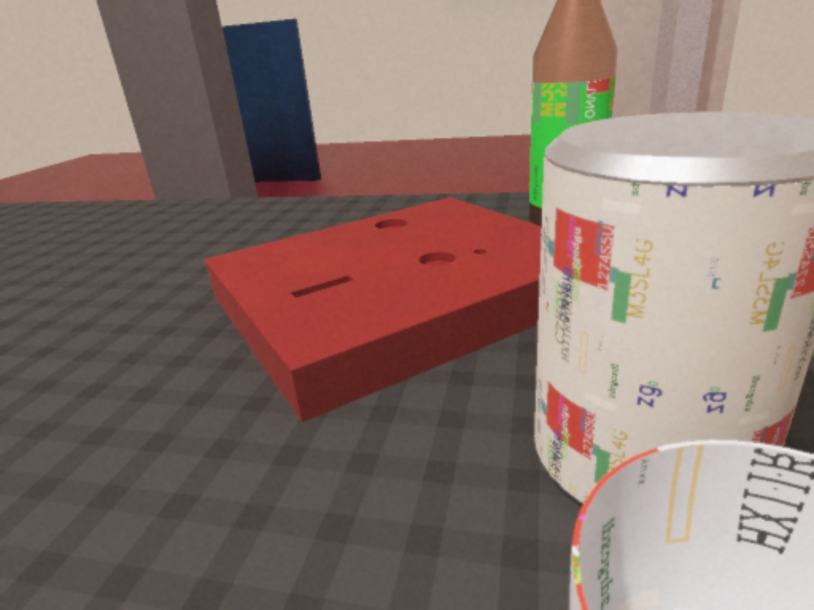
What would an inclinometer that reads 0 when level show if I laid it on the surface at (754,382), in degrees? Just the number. 90
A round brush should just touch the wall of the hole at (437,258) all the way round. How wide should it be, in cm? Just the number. 2.1
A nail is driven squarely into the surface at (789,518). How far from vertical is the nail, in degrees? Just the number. 86
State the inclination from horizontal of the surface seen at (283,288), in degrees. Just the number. 0
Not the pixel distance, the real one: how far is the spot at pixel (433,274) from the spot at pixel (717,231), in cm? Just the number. 17.4
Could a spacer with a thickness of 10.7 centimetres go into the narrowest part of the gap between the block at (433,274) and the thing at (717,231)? nope
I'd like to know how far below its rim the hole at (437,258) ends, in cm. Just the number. 0.6
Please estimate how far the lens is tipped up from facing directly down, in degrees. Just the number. 64
